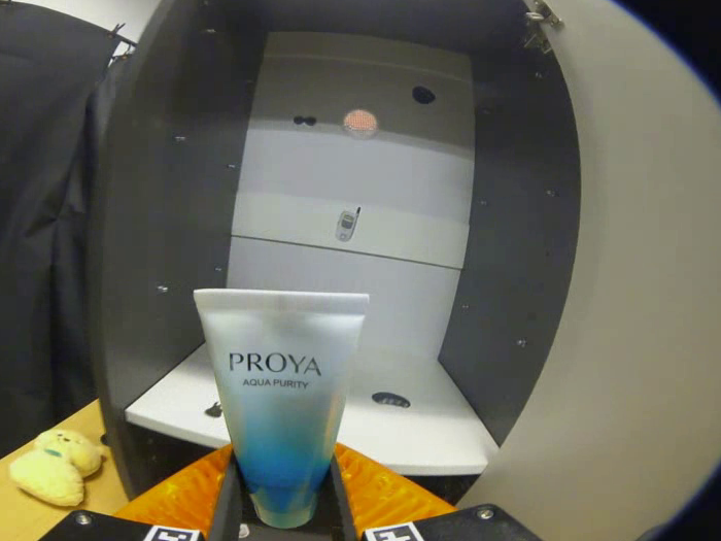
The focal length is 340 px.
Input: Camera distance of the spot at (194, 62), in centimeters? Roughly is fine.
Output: around 24 centimeters
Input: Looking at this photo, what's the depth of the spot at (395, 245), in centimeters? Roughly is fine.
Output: around 47 centimeters
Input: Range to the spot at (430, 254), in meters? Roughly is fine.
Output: around 0.47 meters
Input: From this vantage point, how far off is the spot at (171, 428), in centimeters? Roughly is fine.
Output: around 22 centimeters
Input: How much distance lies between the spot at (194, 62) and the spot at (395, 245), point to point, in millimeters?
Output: around 361 millimeters
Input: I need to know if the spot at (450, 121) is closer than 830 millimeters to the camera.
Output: yes
